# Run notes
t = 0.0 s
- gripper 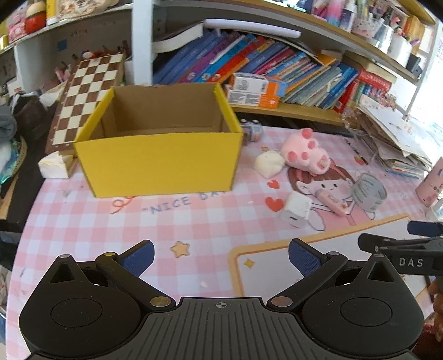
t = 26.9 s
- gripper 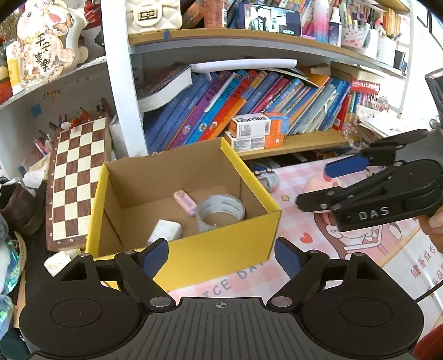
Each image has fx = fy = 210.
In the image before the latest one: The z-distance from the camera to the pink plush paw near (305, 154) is 38 cm.
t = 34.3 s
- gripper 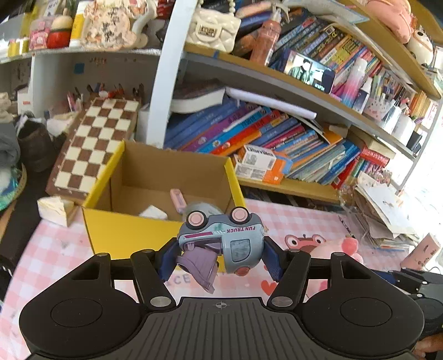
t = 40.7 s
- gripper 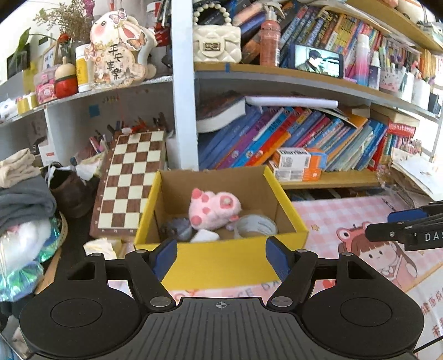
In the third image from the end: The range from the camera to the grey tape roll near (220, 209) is 40 cm.
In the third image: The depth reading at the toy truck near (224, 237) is 12 cm.
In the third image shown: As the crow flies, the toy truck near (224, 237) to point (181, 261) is 3 cm.
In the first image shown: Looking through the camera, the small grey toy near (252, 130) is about 45 cm away.
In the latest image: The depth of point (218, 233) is 43 cm.
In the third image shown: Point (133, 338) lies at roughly 4 cm from the camera.
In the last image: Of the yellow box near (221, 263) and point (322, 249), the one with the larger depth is point (322, 249).
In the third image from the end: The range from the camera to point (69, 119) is 51 cm.
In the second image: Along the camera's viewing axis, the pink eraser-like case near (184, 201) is 41 cm out.
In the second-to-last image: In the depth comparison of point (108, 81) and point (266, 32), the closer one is point (266, 32).
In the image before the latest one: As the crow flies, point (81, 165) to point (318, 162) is 66 cm.
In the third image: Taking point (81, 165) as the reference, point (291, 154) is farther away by 25 cm.
